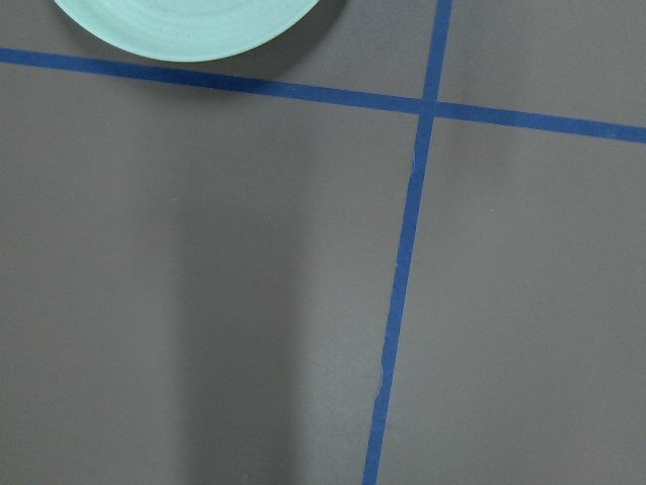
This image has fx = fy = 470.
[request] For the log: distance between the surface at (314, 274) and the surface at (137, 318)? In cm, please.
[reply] 13.6
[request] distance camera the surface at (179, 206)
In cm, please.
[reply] 33.5
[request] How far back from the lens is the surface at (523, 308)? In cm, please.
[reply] 32.9
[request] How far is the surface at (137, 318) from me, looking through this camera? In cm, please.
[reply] 34.6
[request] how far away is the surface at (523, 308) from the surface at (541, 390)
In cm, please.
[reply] 6.2
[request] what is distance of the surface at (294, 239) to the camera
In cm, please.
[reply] 33.3
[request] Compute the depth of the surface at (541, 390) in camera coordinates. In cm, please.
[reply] 33.5
